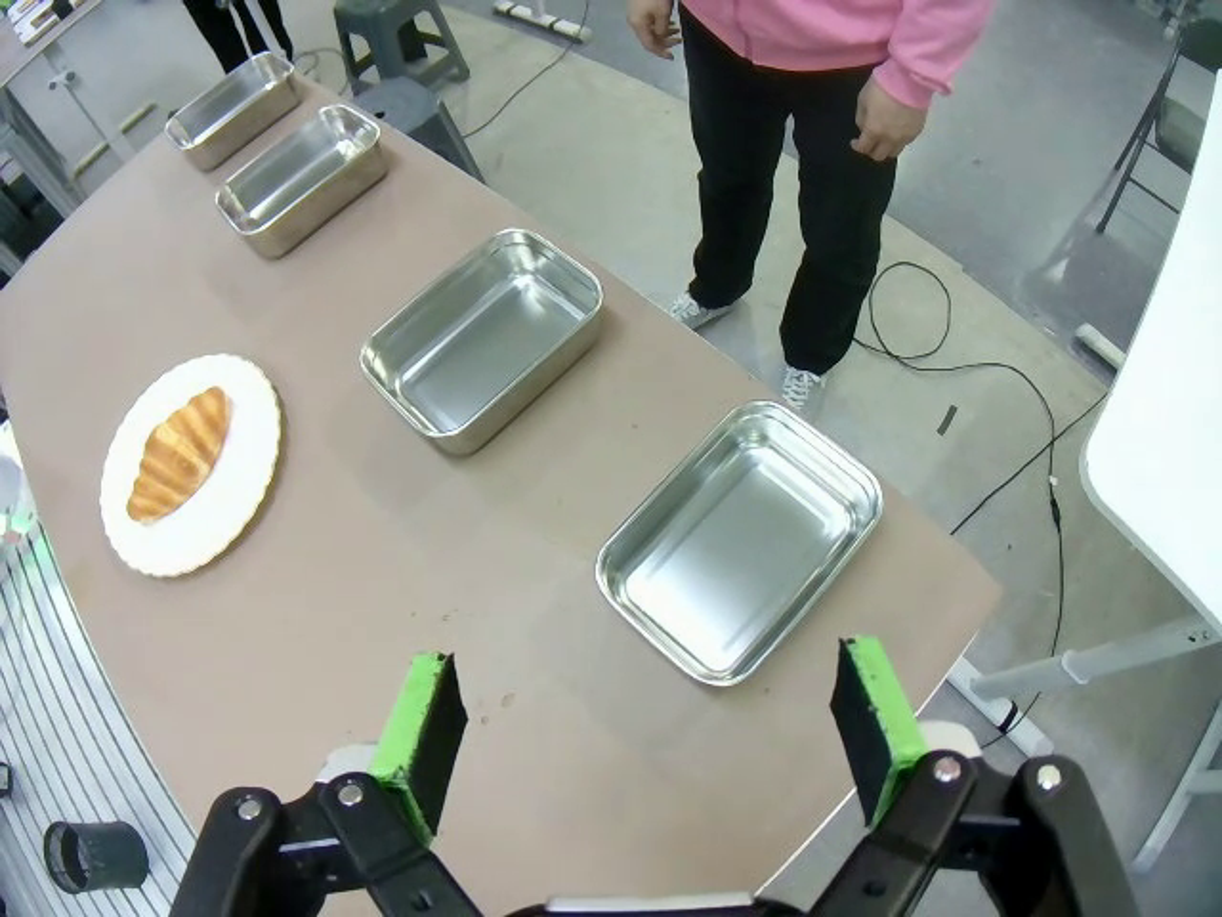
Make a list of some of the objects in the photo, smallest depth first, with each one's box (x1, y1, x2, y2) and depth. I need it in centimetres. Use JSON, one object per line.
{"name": "white table", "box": [0, 128, 999, 913], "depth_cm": 44.8}
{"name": "black cup", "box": [44, 821, 149, 894], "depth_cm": 45.9}
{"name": "white table", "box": [970, 92, 1222, 869], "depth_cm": 49.5}
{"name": "silver metal tray", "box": [596, 401, 882, 686], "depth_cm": 49.8}
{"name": "croissant", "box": [126, 386, 231, 523], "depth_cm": 52.9}
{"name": "white plate", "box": [99, 355, 281, 577], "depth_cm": 53.2}
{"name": "silver metal tray", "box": [359, 229, 603, 455], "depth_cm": 58.7}
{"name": "silver metal tray", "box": [216, 103, 388, 258], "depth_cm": 70.4}
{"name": "silver metal tray", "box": [164, 52, 300, 172], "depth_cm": 79.5}
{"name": "gray plastic stool", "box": [353, 76, 483, 181], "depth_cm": 142.3}

